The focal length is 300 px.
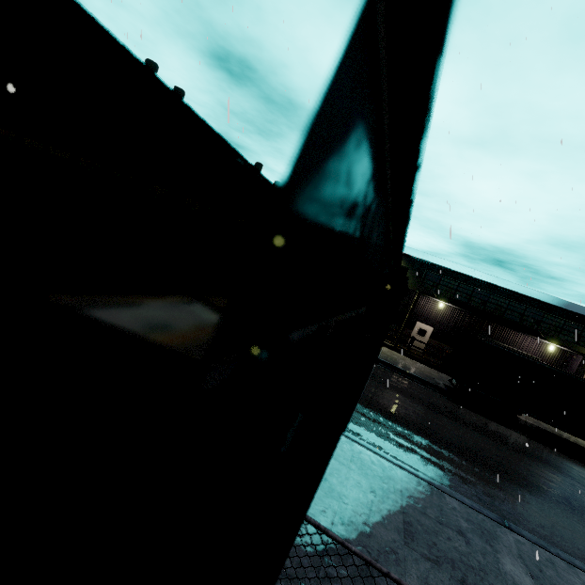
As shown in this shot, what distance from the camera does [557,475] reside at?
40.0 feet

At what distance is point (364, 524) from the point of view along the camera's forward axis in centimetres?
541

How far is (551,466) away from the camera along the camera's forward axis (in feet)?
42.3

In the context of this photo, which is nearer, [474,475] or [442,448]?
[474,475]

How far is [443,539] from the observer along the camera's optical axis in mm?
5814

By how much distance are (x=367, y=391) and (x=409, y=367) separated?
8.51 meters

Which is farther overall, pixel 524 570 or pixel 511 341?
pixel 511 341

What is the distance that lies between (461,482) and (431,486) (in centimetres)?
212

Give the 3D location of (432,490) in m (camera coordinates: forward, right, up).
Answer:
(7.26, 3.36, -4.75)

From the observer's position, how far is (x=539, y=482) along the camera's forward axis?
428 inches

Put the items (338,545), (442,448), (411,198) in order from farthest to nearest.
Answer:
1. (442,448)
2. (338,545)
3. (411,198)

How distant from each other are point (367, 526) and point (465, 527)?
2.67m

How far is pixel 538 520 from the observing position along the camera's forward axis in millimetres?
8325

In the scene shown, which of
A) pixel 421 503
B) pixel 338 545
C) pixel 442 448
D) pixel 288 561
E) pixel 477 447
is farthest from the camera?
pixel 477 447

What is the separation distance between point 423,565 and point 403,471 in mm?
2620

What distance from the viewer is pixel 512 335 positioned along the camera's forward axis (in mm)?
25771

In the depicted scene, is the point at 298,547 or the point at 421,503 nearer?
the point at 298,547

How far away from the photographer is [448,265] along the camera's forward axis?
91.9 ft

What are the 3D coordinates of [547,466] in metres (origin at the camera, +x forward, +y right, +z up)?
(12.82, 10.82, -7.33)

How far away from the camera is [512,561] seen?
5944 mm

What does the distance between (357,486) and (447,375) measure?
19221 mm

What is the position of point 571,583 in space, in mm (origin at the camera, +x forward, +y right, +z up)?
(5998, 5530, -5760)

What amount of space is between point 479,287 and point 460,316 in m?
3.39
